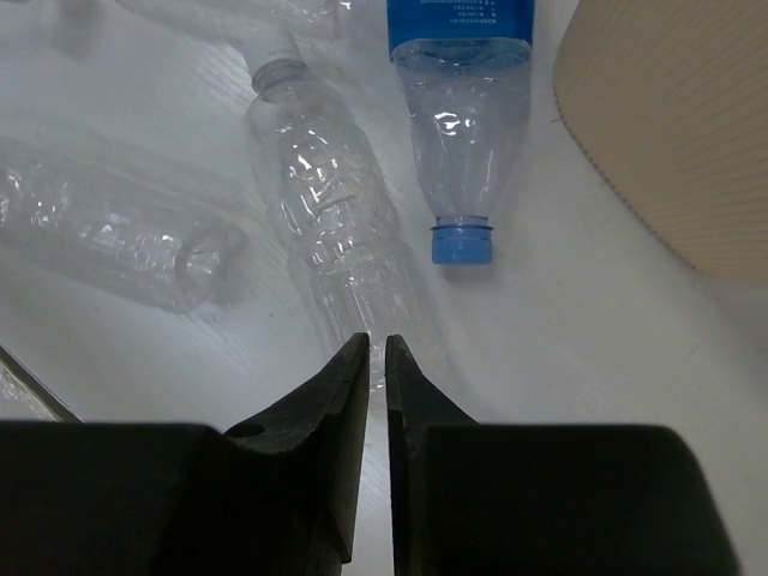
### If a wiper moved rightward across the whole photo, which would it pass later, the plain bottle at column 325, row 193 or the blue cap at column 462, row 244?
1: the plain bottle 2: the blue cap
2

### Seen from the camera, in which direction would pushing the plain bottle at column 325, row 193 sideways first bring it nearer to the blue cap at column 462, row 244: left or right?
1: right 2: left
1

